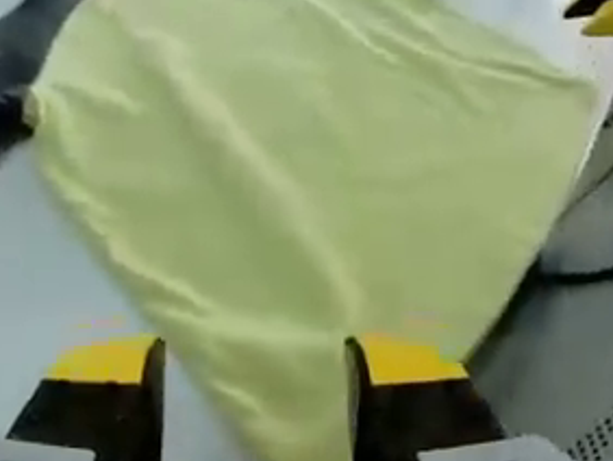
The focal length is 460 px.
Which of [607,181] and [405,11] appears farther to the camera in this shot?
[607,181]

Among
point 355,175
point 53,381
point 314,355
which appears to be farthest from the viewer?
point 355,175

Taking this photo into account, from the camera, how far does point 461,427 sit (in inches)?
3.35

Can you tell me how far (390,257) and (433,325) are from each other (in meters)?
0.037

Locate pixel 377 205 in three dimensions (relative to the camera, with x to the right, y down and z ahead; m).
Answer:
(0.035, -0.012, 0.224)

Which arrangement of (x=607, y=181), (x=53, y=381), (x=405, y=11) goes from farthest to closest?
(x=607, y=181)
(x=405, y=11)
(x=53, y=381)

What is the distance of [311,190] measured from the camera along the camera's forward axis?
22.3cm

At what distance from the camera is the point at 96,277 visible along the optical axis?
7.34 inches

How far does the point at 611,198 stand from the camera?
1338 millimetres

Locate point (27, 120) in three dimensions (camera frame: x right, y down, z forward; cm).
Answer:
(-15.7, -5.7, 22.1)

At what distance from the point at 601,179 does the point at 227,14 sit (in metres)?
1.540

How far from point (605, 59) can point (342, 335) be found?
38.8 centimetres

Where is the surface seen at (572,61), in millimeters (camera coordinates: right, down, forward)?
(246, -138, 347)

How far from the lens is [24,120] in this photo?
22.2 cm

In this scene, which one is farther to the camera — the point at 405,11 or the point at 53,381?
the point at 405,11

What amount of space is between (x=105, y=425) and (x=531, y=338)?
202 millimetres

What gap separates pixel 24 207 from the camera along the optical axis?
19.9 centimetres

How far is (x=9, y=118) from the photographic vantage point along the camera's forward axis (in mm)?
216

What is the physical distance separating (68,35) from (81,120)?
9.9 cm

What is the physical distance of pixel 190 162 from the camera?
224mm

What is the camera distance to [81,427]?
0.223 feet

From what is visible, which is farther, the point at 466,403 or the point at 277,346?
the point at 277,346

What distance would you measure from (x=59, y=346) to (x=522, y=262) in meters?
0.216
